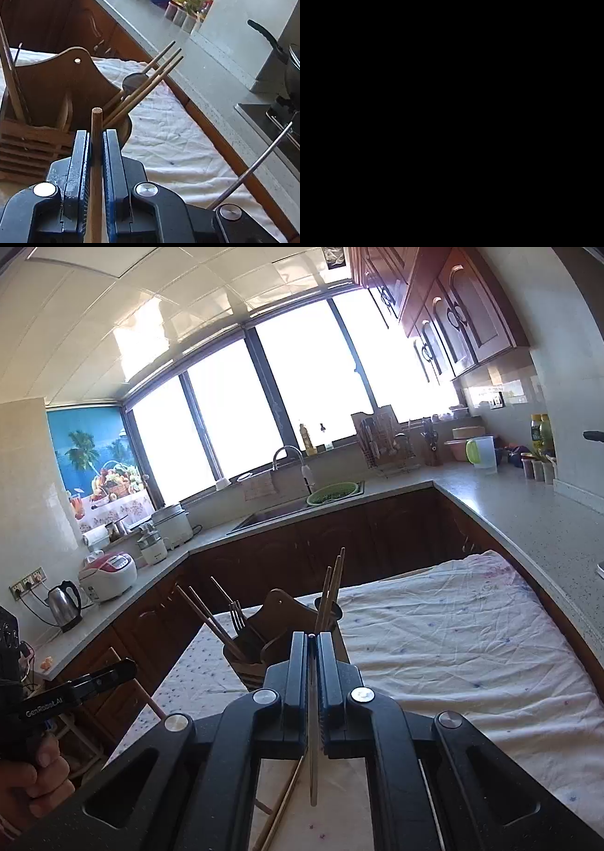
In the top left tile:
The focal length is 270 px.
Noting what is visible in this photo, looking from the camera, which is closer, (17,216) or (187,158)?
(17,216)

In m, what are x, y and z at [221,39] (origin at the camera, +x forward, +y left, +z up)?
(1.018, -0.288, 0.308)

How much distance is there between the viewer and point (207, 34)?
106.6 cm

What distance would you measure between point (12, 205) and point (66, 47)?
4.575ft

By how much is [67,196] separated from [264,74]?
3.136 feet

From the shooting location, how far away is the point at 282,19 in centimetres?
80.5

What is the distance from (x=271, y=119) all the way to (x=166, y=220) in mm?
793

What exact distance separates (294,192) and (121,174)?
579mm

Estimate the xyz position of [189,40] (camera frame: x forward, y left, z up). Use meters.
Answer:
(1.090, -0.169, 0.330)

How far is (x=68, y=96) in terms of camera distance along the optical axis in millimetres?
306

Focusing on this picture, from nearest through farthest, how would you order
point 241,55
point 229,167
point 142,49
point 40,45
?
point 229,167 → point 142,49 → point 241,55 → point 40,45

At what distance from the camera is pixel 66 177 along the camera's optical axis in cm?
8.3

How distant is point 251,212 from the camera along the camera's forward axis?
51.2 centimetres

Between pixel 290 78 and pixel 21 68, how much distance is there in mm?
708

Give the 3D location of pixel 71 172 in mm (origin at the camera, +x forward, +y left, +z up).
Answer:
(86, 25, -17)

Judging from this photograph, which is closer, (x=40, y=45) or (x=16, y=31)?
(x=16, y=31)

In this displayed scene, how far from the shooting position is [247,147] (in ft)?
1.951

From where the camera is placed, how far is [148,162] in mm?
496

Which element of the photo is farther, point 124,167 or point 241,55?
point 241,55

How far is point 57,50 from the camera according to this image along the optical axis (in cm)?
142.8

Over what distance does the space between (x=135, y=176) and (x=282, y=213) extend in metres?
0.547

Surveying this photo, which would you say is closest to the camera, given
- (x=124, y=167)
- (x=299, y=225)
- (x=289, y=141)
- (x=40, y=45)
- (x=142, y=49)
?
(x=124, y=167)

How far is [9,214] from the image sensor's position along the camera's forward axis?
6.0 centimetres
